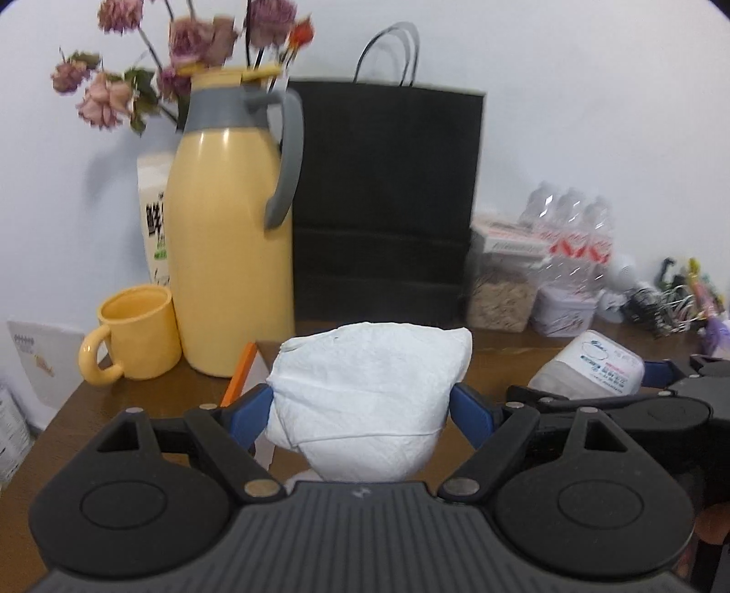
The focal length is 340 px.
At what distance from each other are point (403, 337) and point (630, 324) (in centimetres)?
65.1

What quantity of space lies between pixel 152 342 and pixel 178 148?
204mm

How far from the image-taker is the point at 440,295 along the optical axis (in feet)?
1.54

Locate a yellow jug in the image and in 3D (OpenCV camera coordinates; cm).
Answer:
(227, 246), at (-12.3, -5.3, 29.2)

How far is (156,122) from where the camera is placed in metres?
0.45

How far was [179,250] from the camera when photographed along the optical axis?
0.29m

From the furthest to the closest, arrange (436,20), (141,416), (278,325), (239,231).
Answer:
(436,20) → (278,325) → (239,231) → (141,416)

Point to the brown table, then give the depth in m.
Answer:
[114, 402], 0.281 m

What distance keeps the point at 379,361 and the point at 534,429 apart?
0.07m

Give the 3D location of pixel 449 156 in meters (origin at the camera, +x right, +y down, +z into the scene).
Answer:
(0.109, -0.186, 0.391)

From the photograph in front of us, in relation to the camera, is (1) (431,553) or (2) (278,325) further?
(2) (278,325)

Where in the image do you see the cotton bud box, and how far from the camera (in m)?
(593, 360), 0.176 m

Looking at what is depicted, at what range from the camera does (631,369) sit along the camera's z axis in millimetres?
169

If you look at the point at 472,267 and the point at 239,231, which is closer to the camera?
the point at 239,231

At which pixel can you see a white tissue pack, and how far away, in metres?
[369, 397], 0.132 metres

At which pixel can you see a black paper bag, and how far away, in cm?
(388, 205), 42.6 cm

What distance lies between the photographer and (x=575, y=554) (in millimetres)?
35

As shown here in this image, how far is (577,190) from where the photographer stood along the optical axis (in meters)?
0.50

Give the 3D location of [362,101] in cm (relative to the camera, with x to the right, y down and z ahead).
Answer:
(0.0, -25.6, 37.4)

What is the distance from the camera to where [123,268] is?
1.861 ft

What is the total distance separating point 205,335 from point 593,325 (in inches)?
24.30

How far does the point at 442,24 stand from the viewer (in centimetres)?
39.5
